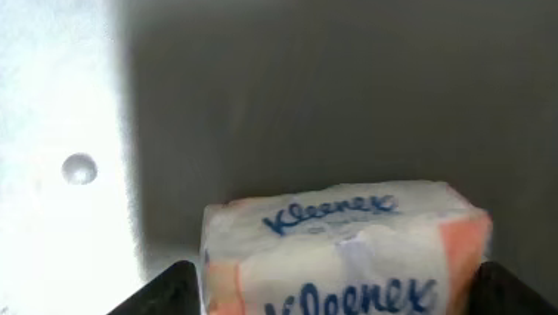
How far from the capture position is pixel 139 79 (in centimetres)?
9.8

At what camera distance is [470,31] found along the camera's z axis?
97mm

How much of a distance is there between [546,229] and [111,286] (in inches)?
4.00

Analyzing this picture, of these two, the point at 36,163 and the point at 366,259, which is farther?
the point at 36,163

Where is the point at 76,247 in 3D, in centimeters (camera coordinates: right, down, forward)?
(-4.2, 1.9, 10.8)

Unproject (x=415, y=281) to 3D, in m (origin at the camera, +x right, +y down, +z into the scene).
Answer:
(0.024, 0.021, 0.082)

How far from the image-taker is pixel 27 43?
9.5 cm

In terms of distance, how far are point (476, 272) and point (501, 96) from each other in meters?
0.040

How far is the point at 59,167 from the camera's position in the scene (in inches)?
4.04

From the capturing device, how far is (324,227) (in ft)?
0.283

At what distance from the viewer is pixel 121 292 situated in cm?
11.2

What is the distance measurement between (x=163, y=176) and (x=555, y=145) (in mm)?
88

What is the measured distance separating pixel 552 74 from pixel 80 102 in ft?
0.329

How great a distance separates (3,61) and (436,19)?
3.37 inches

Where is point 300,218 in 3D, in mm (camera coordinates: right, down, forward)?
(4, 11, 91)

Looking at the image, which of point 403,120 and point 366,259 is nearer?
point 366,259

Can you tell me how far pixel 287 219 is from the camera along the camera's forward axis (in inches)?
3.58

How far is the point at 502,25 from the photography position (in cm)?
9.7

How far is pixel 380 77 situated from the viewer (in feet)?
0.325

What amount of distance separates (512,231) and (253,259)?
0.217 ft
